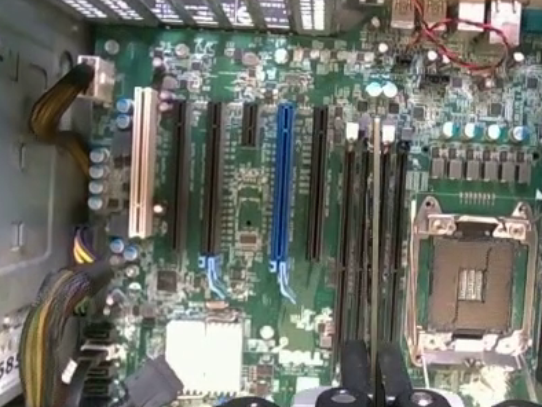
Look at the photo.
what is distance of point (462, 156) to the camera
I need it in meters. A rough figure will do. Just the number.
0.31

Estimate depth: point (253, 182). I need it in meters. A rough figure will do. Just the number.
0.32

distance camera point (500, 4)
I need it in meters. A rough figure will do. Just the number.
0.28

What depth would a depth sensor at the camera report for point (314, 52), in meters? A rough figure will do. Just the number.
0.32

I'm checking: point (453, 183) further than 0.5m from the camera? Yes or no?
No

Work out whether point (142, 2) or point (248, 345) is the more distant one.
point (248, 345)

